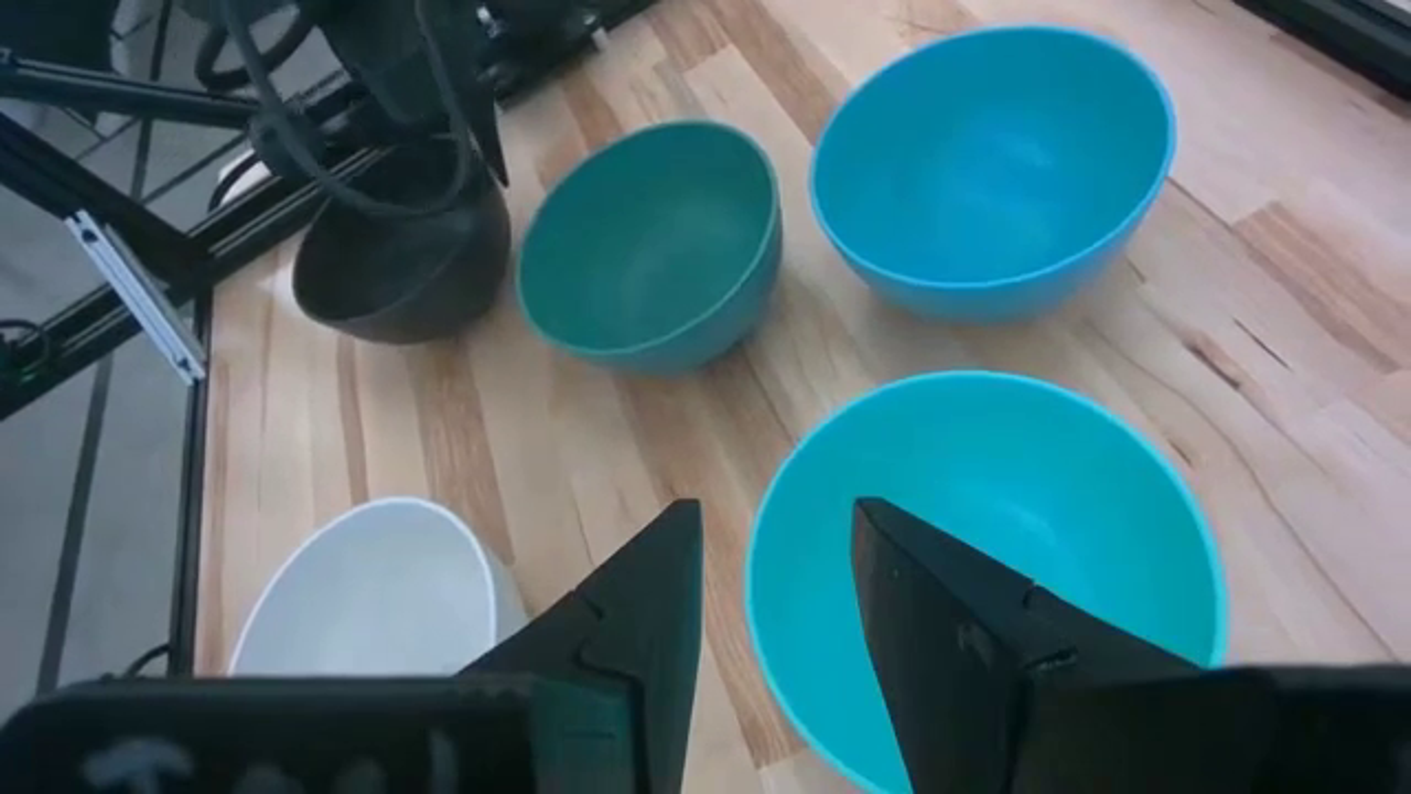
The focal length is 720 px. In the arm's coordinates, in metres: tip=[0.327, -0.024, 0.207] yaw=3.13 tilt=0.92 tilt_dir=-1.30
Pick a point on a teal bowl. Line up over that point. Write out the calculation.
Teal bowl: pixel (653, 241)
Where the gripper would land: (920, 698)
Gap right in the image ≈ -0.121 m
Gap up in the image ≈ 0.262 m
Image right, in the arm's axes = (cos(yaw), sin(yaw)) = (cos(3.13), sin(3.13)) = (-1.000, 0.012)
Image up, in the arm's axes = (-sin(yaw), cos(yaw)) = (-0.012, -1.000)
Move = gap right × image right + gap up × image up = -0.121 × (-1.000, 0.012) + 0.262 × (-0.012, -1.000) = (0.118, -0.263) m
Goal = tip + move = (0.327, -0.024) + (0.118, -0.263) = (0.445, -0.287) m
Length of the move = √(0.118² + (-0.263)²) = 0.288 m
Lined up before moving (within 0.02 m)? 0.288 ≥ 0.02, so no
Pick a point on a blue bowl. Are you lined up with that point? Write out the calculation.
Blue bowl: pixel (993, 157)
Where the gripper would land: (920, 698)
Gap right in the image ≈ 0.075 m
Gap up in the image ≈ 0.257 m
Image right, in the arm's axes = (cos(yaw), sin(yaw)) = (cos(3.13), sin(3.13)) = (-1.000, 0.012)
Image up, in the arm's axes = (-sin(yaw), cos(yaw)) = (-0.012, -1.000)
Move = gap right × image right + gap up × image up = 0.075 × (-1.000, 0.012) + 0.257 × (-0.012, -1.000) = (-0.078, -0.256) m
Goal = tip + move = (0.327, -0.024) + (-0.078, -0.256) = (0.249, -0.280) m
Length of the move = √((-0.078)² + (-0.256)²) = 0.268 m
Lined up (within 0.02 m)? 0.268 ≥ 0.02, so no
